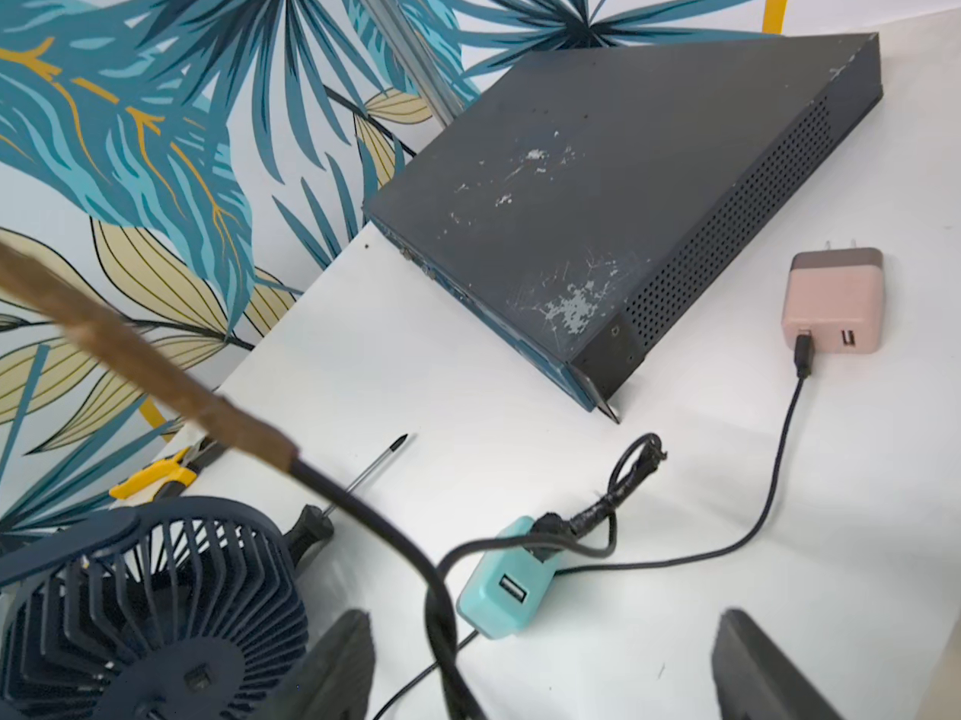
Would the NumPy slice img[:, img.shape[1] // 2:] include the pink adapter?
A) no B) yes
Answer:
B)
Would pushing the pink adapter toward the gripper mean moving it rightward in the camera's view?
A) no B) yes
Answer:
A)
